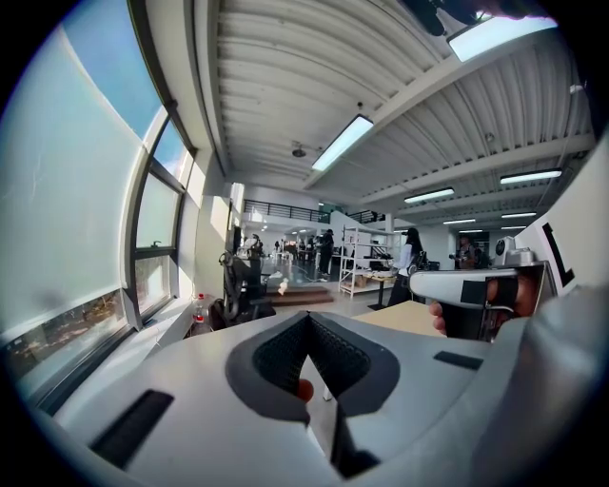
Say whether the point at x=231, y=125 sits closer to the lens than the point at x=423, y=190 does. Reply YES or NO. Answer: YES
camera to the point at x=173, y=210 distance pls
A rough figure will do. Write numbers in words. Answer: one hundred forty-one centimetres
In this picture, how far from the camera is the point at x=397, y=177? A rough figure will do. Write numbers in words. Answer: two hundred fifty-five centimetres
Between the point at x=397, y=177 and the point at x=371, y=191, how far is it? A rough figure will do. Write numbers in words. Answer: ninety-one centimetres
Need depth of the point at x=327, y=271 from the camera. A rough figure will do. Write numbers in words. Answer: four hundred forty-nine centimetres
